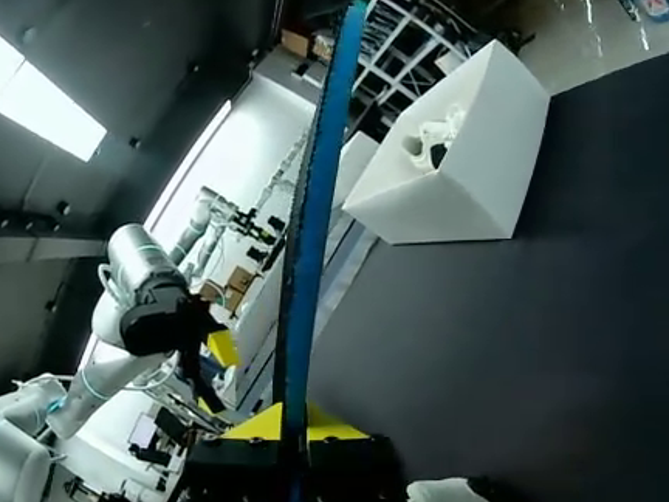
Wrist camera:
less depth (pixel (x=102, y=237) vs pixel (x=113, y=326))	Pixel (x=113, y=326)
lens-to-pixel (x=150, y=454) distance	3.30 m
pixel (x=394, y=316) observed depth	0.55 m
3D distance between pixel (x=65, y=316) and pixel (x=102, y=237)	1.47 m
